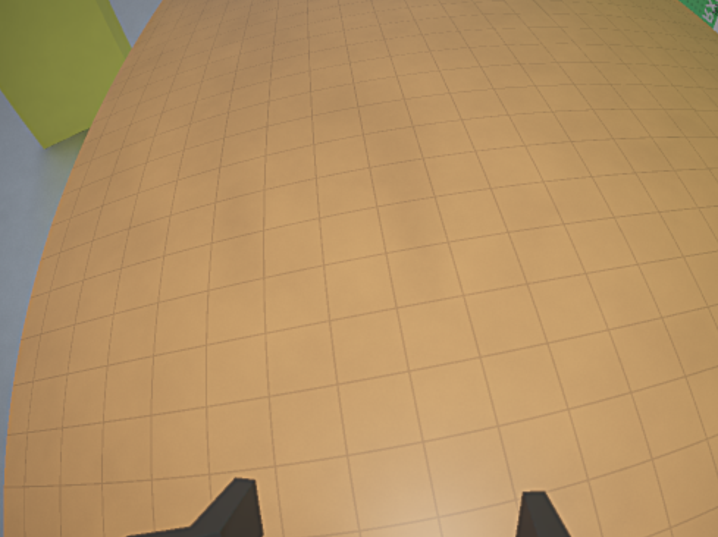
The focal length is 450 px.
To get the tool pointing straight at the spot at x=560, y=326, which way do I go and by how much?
To line the gripper up with the spot at x=560, y=326, it should move 7.7 centimetres right and 4.1 centimetres up.
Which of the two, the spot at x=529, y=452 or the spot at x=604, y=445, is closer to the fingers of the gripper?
Of the spot at x=529, y=452 and the spot at x=604, y=445, the one closer to the gripper's fingertips is the spot at x=529, y=452.
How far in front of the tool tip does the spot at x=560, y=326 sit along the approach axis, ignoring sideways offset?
Depth-wise, along the approach, the spot at x=560, y=326 lies in front of the fingers by 9.7 centimetres.
